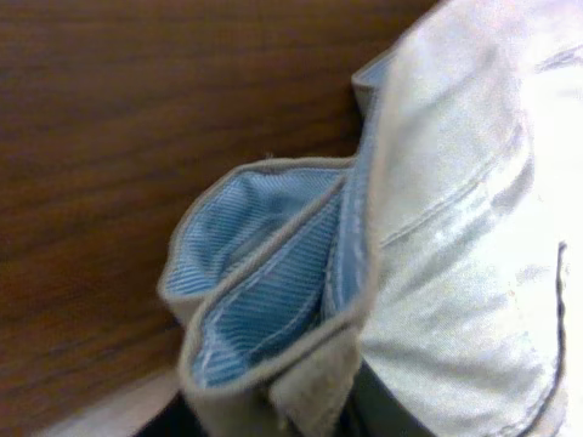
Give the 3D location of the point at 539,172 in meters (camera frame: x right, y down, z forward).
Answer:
(0.114, -0.021, 0.183)

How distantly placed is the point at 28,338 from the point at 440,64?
14.8 cm

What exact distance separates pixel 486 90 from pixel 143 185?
0.453ft

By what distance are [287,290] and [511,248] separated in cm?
12.2

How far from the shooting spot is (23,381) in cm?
7.8

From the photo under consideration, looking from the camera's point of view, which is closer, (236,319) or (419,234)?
(236,319)

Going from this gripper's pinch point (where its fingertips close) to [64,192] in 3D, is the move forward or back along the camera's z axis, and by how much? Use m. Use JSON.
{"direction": "back", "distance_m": 0.017}

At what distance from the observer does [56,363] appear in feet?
0.27

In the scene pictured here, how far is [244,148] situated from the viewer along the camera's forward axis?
4.02 inches

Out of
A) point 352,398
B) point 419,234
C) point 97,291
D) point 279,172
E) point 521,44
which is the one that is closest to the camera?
point 352,398

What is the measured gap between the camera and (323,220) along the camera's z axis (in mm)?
106

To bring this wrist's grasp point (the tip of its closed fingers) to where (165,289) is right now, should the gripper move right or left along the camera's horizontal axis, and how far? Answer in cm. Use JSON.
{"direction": "left", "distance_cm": 2.7}

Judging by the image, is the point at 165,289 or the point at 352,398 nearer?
the point at 352,398

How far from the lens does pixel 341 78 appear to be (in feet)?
0.39

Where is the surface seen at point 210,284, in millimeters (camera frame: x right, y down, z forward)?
(-20, 16, 95)

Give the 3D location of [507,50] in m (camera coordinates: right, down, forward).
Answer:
(0.088, -0.069, 0.163)

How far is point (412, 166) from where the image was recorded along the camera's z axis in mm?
138

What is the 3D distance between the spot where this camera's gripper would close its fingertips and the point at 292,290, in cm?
1.7

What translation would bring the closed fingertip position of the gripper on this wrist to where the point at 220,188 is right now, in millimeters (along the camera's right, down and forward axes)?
(-14, -42, 3)

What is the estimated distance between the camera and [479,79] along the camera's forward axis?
0.508ft

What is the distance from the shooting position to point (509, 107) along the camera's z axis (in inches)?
6.59

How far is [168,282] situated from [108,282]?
13mm

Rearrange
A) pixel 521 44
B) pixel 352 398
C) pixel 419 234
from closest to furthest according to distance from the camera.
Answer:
1. pixel 352 398
2. pixel 419 234
3. pixel 521 44

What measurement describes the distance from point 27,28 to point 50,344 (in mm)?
62

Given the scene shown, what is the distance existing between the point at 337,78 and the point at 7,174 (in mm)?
88

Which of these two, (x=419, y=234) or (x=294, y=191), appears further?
(x=419, y=234)

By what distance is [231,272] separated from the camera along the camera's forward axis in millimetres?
97
